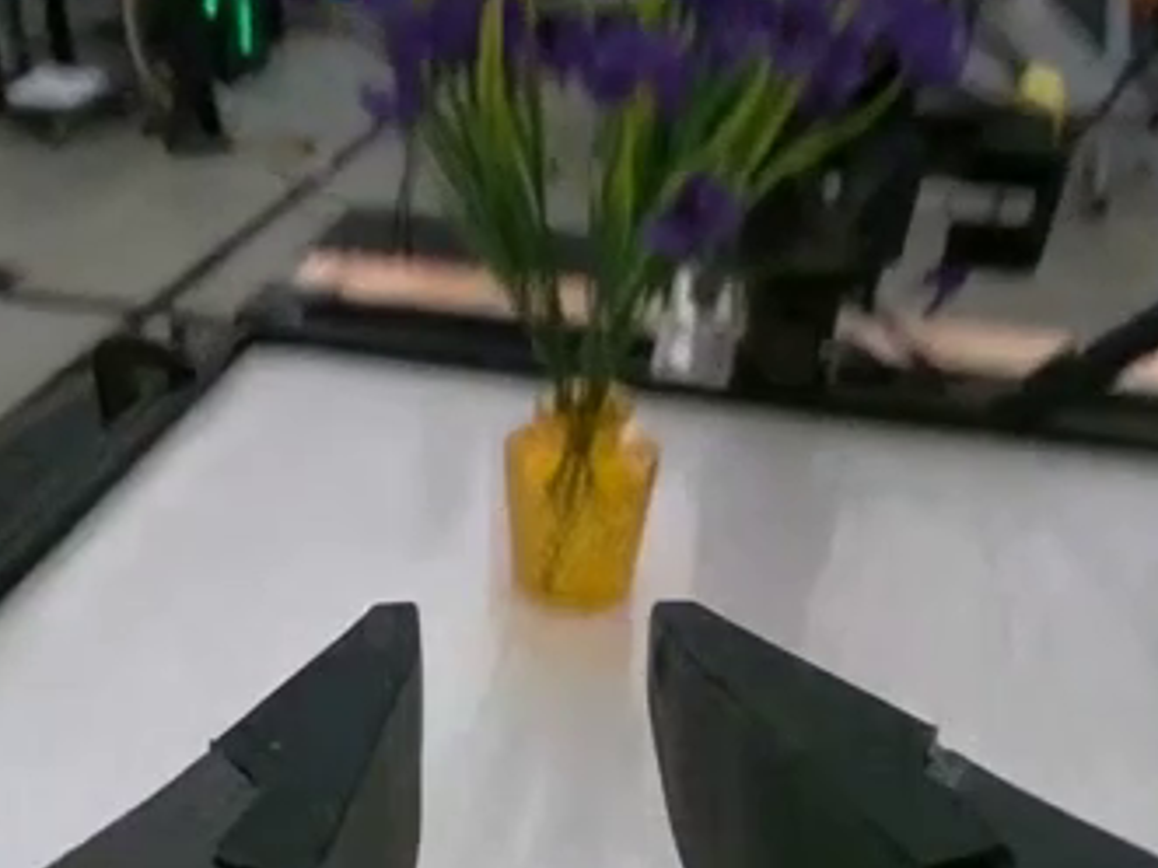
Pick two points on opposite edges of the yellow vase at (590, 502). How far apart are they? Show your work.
Physical size ≈ 6.5 cm
Edge pixels: (508, 507), (648, 500)
Size in pixels = √((648 − 508)² + (507 − 500)²) = 140 px
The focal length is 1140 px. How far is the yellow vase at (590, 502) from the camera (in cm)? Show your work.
Depth = focal length × physical size / size in pixels = 1140 × 6.5 / 140 = 52.9 cm
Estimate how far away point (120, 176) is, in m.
4.059
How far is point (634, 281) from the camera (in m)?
0.421
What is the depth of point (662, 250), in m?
0.373
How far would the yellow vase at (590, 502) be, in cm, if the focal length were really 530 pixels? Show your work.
Depth = focal length × physical size / size in pixels = 530 × 6.5 / 140 = 24.6 cm
